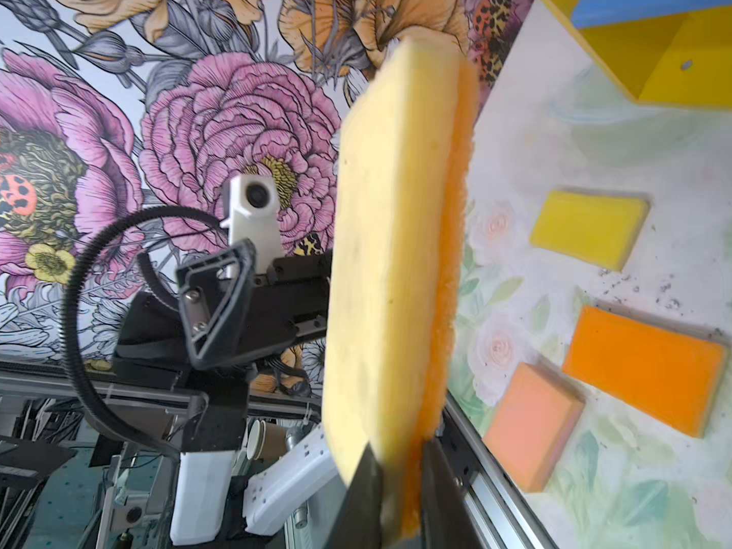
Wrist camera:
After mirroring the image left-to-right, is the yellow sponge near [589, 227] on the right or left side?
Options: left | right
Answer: left
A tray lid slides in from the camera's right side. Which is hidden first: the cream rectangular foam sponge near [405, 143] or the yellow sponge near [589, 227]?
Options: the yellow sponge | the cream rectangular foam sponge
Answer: the yellow sponge
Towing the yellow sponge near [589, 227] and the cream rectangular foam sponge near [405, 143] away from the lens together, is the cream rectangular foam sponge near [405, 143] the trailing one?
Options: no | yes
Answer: yes
